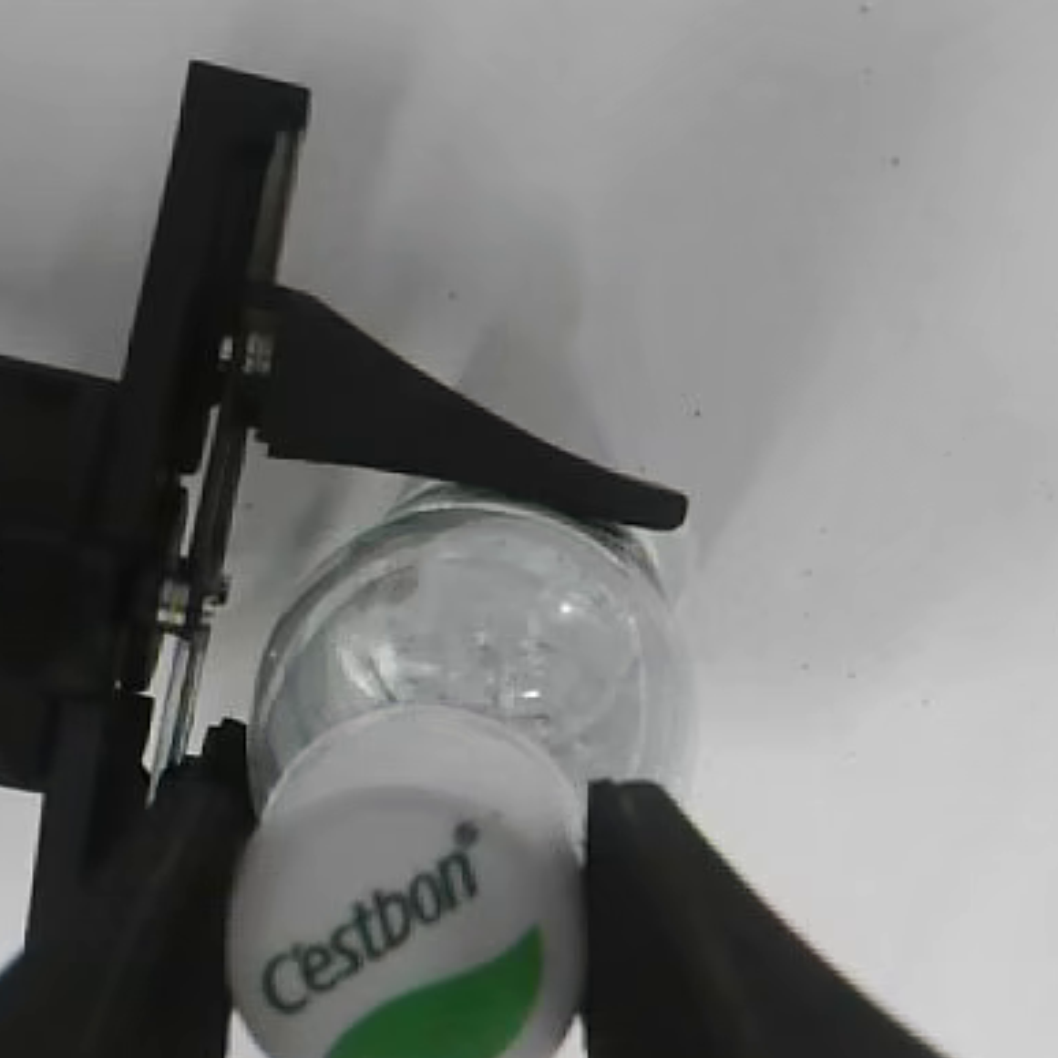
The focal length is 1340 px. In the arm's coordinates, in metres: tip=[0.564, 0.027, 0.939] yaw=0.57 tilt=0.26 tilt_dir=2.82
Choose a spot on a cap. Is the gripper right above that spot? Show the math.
Cap: pixel (405, 947)
Where the gripper would land: (412, 886)
Gap right in the picture ~ 0.001 m
Gap up in the picture ~ -0.003 m
Picture right, in the arm's axes = (cos(yaw), sin(yaw)) = (cos(0.57), sin(0.57)) = (0.842, 0.540)
Picture up, in the arm's axes = (-sin(yaw), cos(yaw)) = (-0.540, 0.842)
Move = gap right * picture right + gap up * picture up = 0.001 * (0.842, 0.540) + (-0.003) * (-0.540, 0.842) = (0.002, -0.002) m
New position = tip + move = (0.564, 0.027) + (0.002, -0.002) = (0.566, 0.025) m
Length of the move = sqrt(0.002**2 + (-0.002)**2) = 0.003 m
Lined up (within 0.02 m)? 0.003 < 0.02, so yes
